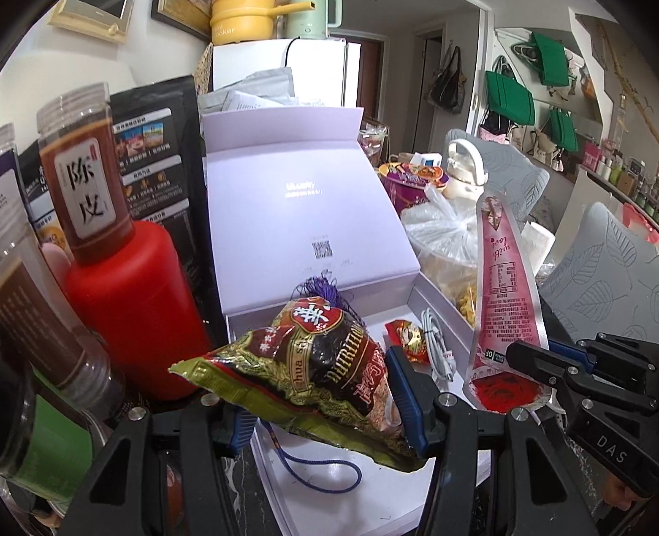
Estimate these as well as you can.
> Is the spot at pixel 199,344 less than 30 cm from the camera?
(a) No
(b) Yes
(b) Yes
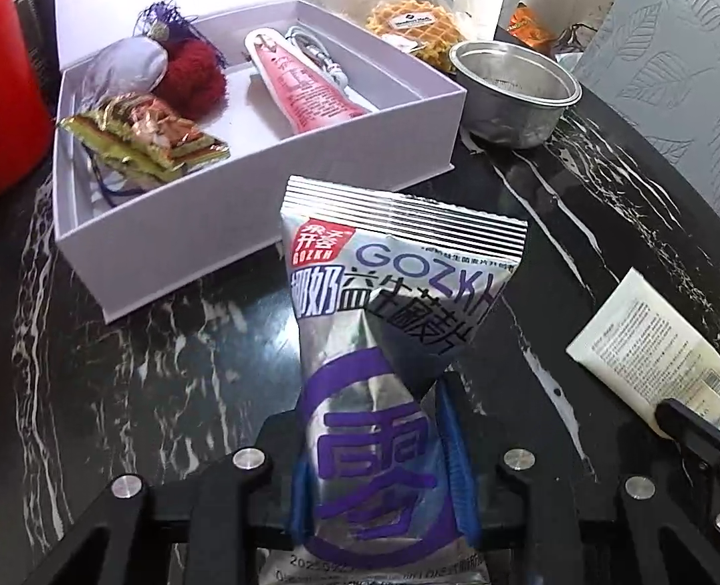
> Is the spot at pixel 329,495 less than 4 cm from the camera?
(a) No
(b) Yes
(a) No
